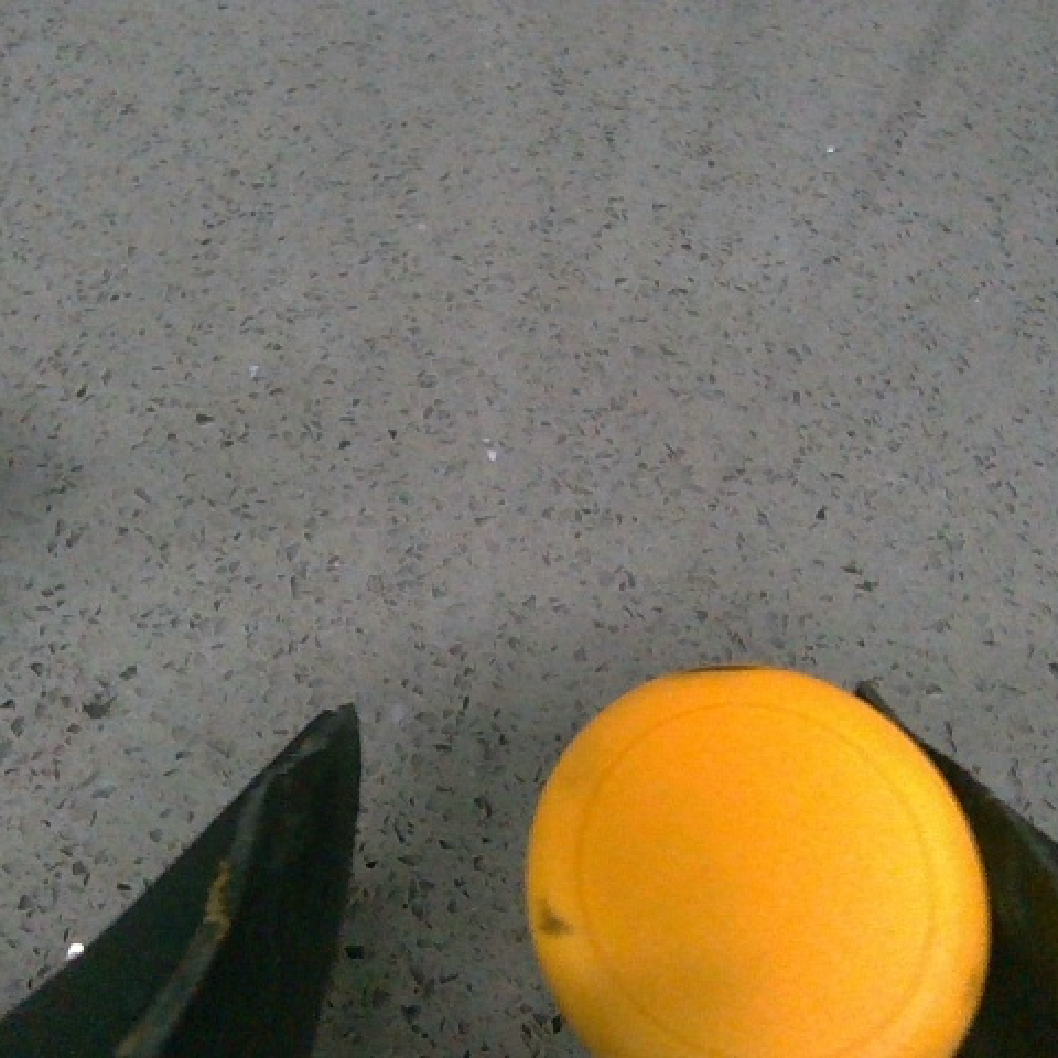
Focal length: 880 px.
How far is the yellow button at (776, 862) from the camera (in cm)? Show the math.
Actual size ≈ 3.7 cm
Endpoints: (527, 862), (979, 862)
Apparent size = 979 − 527 = 452 px
Depth = focal length × actual size / apparent size = 880 × 3.7 / 452 = 7.2 cm
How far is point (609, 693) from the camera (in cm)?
16.0
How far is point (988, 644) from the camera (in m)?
0.171
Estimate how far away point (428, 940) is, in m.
0.136
